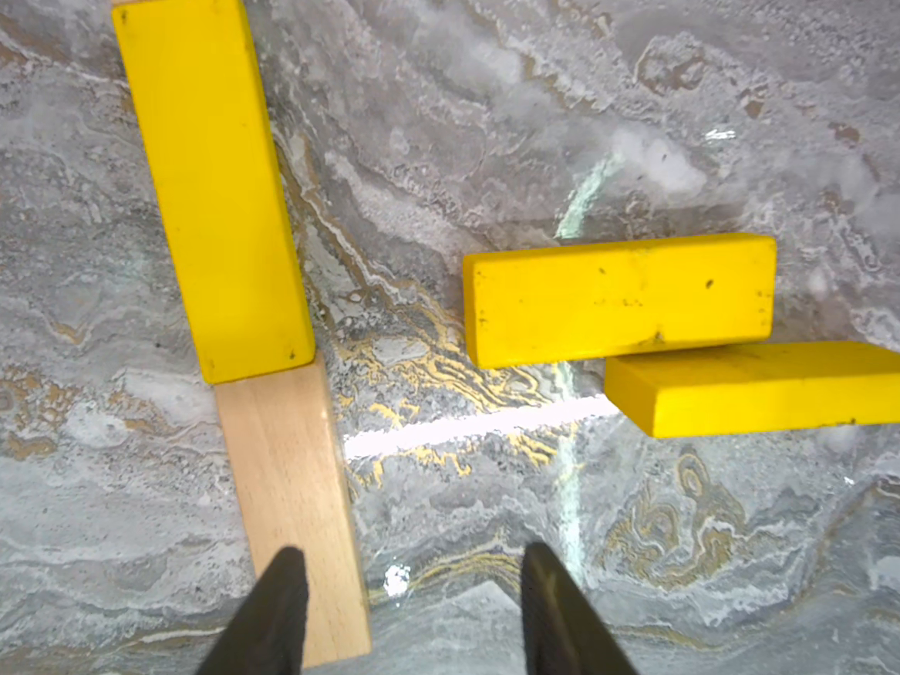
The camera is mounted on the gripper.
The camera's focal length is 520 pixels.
Query: Which side of the fingers is the yellow bar at (215,186) on, and how far over?
1. right by 51 millimetres 2. left by 51 millimetres
Result: 2. left by 51 millimetres
Query: How much approach distance remains between the fingertips and the yellow bar at (215,186)?
1. 131 millimetres 2. 65 millimetres
Result: 2. 65 millimetres
Query: up or down, end-effector frame, gripper line to the yellow bar at (215,186), how far
1. up by 47 millimetres 2. down by 47 millimetres
Result: 1. up by 47 millimetres
Query: need to line the fingers up with the tan bar at (293,500), which way, left or right?
1. right 2. left
Result: 2. left
Query: Tell me how much farther the gripper must advance to line up with the tan bar at (293,500).
1. 10 millimetres 2. 20 millimetres 3. 43 millimetres 4. 91 millimetres
Result: 3. 43 millimetres
